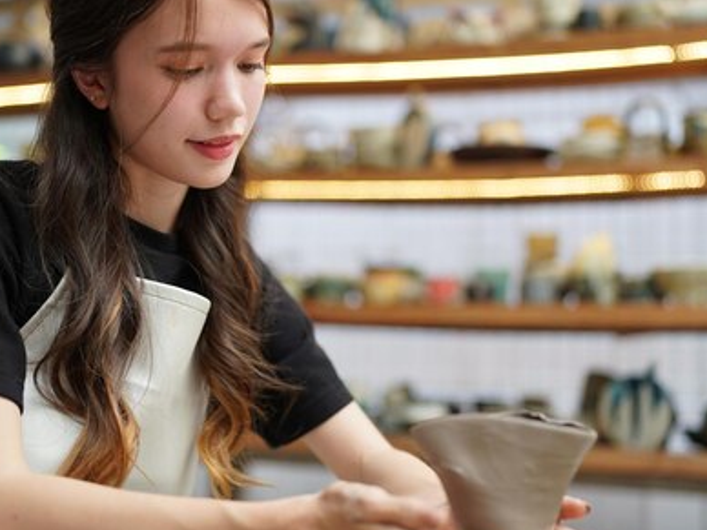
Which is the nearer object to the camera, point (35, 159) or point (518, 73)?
point (35, 159)

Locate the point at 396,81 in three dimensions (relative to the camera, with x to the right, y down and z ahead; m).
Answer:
(0.15, -0.66, 4.26)

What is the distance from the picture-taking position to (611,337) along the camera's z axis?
4163 millimetres

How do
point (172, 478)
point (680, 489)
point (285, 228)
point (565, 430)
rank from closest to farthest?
1. point (565, 430)
2. point (172, 478)
3. point (680, 489)
4. point (285, 228)

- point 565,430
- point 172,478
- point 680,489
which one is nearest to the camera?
point 565,430

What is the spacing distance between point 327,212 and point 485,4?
1.01 meters

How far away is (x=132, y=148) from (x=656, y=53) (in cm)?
282

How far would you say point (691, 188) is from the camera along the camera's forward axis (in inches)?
144

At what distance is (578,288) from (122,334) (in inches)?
109

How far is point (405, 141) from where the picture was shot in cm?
408

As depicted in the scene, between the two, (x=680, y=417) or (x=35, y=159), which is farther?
(x=680, y=417)

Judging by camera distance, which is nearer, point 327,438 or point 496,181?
point 327,438

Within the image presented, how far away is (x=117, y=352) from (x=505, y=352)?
316 cm

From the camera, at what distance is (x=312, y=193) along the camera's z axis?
14.3 ft

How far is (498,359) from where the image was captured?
4.31m

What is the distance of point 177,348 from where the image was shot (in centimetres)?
131

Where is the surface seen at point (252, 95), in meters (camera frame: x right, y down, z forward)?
(-0.11, -0.18, 1.23)

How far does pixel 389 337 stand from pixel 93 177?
10.7 ft

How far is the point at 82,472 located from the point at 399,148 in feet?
9.93

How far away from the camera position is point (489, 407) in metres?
3.81

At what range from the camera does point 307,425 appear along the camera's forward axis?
150 cm

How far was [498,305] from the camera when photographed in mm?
3935

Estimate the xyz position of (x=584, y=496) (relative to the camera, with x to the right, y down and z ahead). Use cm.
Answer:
(72, 73, 377)
